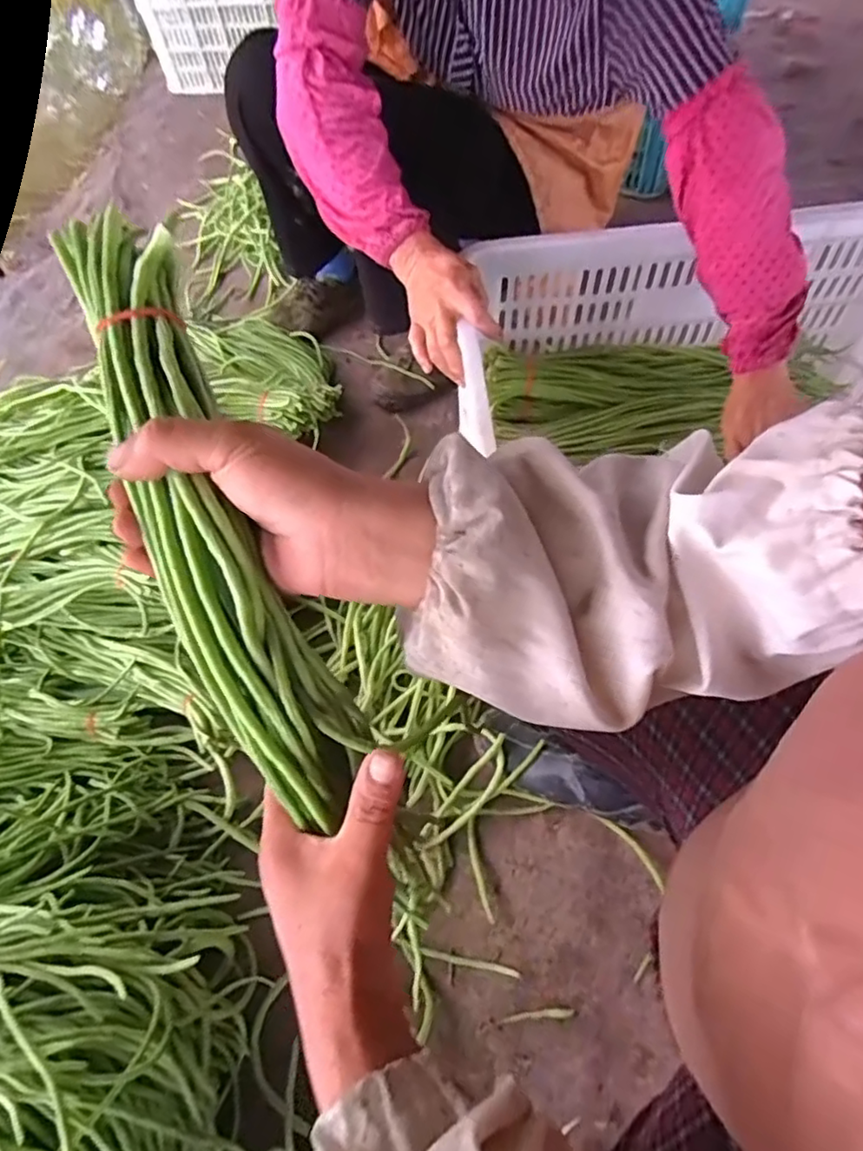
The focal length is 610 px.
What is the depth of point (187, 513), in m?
0.284
